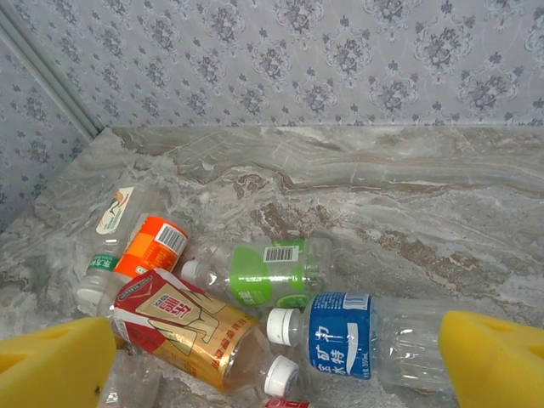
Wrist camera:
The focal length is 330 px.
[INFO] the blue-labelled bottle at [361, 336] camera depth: 245 millimeters
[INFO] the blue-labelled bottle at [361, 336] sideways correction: right 65 millimeters
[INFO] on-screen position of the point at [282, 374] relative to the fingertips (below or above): below
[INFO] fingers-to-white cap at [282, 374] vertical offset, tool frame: down 158 millimeters
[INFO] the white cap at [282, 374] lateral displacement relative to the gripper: right 7 millimeters
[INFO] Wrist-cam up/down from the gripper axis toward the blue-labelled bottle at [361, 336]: down
